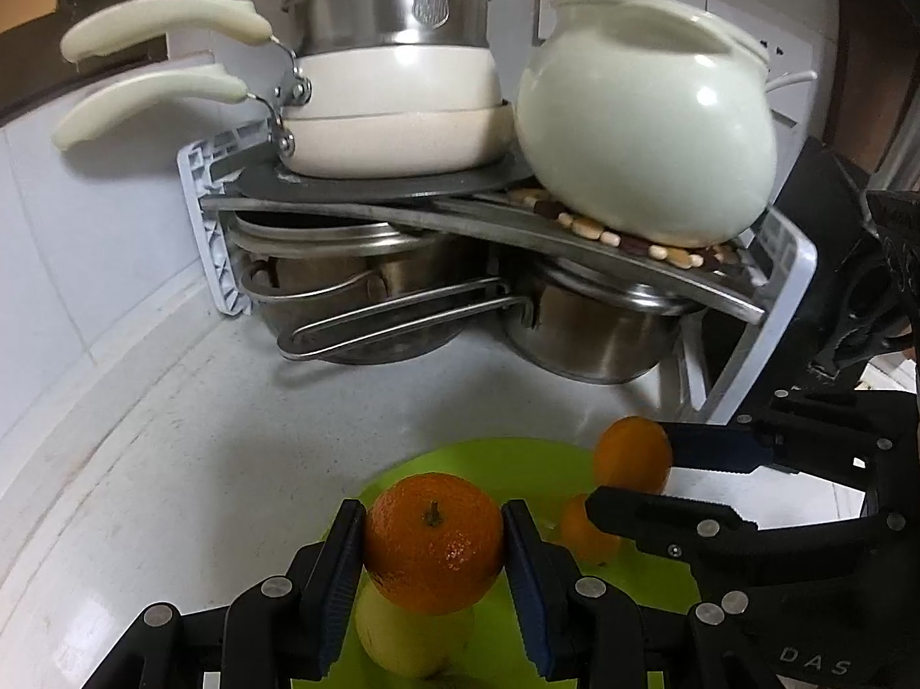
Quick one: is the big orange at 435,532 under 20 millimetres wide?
no

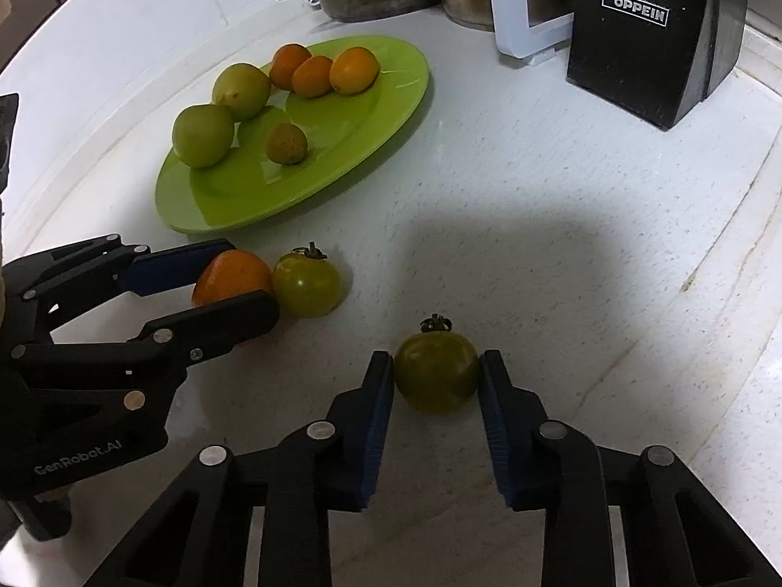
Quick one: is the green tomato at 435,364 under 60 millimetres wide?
yes

